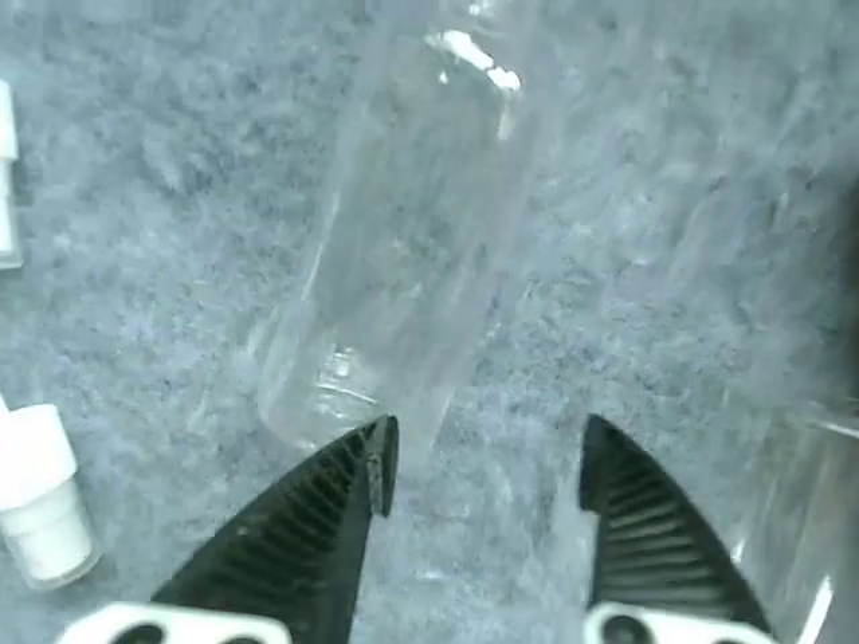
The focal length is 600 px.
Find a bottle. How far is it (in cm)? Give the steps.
Position in the image: (446, 121)
Endpoints: (324, 194), (506, 254)
Apparent size = √((506 − 324)² + (254 − 194)²) = 192 px
True size ≈ 4.8 cm
Distance from the camera = focal length × true size ÷ apparent size = 600 × 4.8 ÷ 192 = 15.0 cm
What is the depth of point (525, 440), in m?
0.16
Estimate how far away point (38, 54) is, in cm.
14.5
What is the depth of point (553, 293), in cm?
15.5
